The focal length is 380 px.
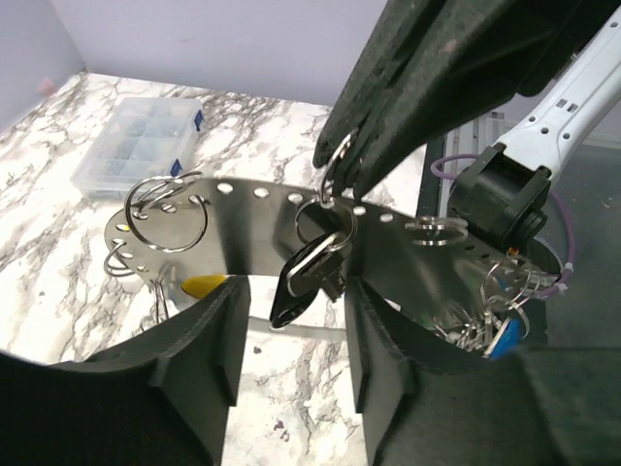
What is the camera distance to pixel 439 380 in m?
0.045

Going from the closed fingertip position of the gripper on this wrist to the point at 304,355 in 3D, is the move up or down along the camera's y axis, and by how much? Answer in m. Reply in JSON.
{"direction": "down", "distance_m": 0.106}

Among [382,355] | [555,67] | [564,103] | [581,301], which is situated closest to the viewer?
[382,355]

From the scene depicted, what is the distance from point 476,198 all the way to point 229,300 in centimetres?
30.7

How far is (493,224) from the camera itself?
35.4 cm

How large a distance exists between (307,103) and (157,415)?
0.674m

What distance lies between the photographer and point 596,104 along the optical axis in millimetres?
339

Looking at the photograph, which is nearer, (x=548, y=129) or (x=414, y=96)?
(x=414, y=96)

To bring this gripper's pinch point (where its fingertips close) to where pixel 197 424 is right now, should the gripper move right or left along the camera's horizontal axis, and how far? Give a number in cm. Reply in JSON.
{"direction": "left", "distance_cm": 2.1}

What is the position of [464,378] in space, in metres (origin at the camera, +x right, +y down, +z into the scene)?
(0.017, 0.016, 0.042)

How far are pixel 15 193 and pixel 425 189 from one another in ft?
1.986

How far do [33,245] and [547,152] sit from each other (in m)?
0.612

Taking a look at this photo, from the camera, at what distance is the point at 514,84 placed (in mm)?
127

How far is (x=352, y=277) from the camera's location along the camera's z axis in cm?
14.4

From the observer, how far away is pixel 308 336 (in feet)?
1.360

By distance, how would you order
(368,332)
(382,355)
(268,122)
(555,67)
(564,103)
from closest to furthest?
(382,355) → (368,332) → (555,67) → (564,103) → (268,122)

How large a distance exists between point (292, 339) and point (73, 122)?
56.9 centimetres

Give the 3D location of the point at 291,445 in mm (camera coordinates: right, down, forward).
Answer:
(-21, 192, 349)

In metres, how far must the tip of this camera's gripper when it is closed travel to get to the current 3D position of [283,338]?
0.281

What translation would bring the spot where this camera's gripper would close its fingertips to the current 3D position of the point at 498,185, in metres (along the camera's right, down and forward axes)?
(0.178, -0.067, 0.202)

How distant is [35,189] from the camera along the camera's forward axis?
563 millimetres

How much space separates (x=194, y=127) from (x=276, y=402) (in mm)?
431

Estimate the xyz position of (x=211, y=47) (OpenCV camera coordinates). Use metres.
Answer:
(-0.187, -0.347, 0.687)

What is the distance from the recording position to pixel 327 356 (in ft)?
1.311

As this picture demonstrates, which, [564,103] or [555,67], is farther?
[564,103]

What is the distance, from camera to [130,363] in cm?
6.9

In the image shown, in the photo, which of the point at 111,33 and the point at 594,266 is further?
the point at 111,33
